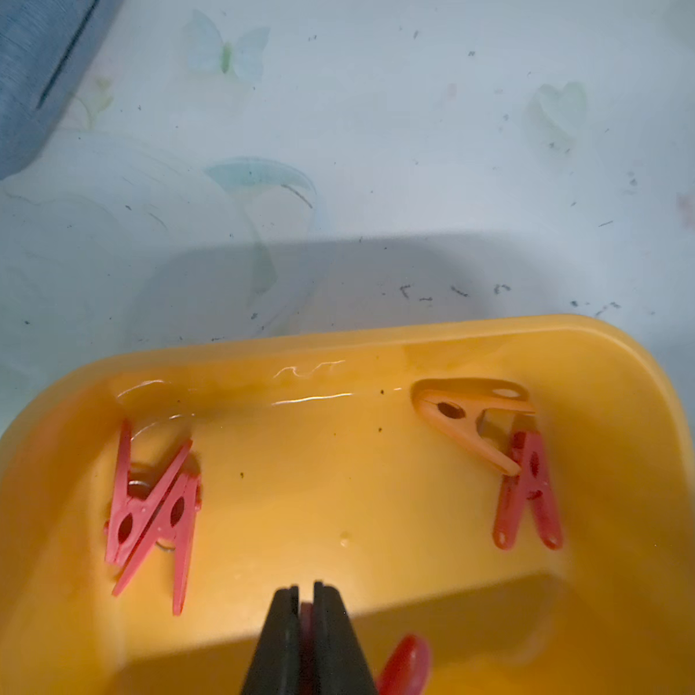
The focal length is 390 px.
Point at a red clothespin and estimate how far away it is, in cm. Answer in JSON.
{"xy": [149, 519], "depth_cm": 16.6}
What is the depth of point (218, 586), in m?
0.176
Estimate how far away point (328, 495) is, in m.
0.187
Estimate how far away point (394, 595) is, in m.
0.188
